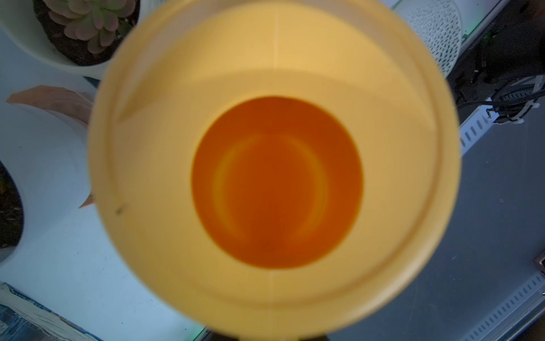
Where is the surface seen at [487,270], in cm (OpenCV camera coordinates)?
(42.1, 18.4, 36.8)

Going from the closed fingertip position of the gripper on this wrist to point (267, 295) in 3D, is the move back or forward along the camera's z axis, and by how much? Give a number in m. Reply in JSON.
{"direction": "back", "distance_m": 0.034}

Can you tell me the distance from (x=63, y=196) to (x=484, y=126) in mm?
539

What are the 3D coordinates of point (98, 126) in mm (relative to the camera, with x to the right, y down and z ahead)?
(-57, -13, 63)

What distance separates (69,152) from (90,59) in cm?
8.2

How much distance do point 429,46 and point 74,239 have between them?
0.47m

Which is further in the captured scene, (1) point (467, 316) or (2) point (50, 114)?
(1) point (467, 316)

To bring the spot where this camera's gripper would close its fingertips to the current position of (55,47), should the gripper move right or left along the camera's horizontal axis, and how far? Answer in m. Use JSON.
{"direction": "left", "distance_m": 0.173}

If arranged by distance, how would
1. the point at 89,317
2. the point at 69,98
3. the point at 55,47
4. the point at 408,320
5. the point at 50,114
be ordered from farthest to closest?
1. the point at 408,320
2. the point at 89,317
3. the point at 69,98
4. the point at 50,114
5. the point at 55,47

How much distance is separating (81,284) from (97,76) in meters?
0.31

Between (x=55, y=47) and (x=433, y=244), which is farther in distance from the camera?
(x=55, y=47)

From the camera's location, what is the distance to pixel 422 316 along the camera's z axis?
0.38 meters

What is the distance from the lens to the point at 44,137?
0.522 ft

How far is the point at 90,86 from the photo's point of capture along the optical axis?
22.1 cm

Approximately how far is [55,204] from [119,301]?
224mm

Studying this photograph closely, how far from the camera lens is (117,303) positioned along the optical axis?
11.78 inches

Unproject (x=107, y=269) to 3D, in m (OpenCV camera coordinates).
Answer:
(-0.240, 0.141, 0.284)

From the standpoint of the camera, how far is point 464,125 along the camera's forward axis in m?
0.29

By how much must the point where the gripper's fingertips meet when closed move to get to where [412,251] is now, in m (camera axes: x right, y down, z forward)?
(0.045, -0.026, -0.035)

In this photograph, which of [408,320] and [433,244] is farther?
[408,320]

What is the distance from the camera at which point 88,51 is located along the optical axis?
0.503 ft

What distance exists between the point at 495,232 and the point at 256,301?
50.7 cm

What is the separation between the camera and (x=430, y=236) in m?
0.06

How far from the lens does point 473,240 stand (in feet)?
1.14

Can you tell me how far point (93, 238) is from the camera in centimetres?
27.1

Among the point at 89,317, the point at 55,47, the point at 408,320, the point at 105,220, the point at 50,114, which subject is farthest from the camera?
the point at 408,320

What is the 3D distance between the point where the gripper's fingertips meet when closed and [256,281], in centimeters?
3.5
